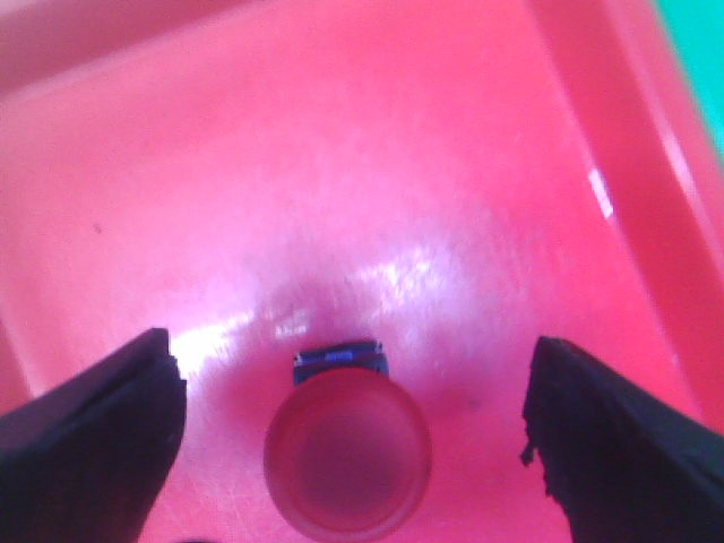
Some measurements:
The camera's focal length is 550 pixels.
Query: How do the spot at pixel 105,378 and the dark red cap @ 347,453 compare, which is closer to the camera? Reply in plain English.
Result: The spot at pixel 105,378 is closest.
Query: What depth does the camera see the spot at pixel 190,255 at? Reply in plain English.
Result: That's 201 mm.
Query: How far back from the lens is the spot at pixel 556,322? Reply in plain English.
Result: That's 204 mm.
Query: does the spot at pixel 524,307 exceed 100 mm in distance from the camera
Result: Yes.
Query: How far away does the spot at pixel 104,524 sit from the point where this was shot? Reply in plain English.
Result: I'd estimate 83 mm.
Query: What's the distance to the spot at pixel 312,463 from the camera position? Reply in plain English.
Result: About 123 mm from the camera.
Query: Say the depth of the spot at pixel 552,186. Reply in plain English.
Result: About 210 mm from the camera.
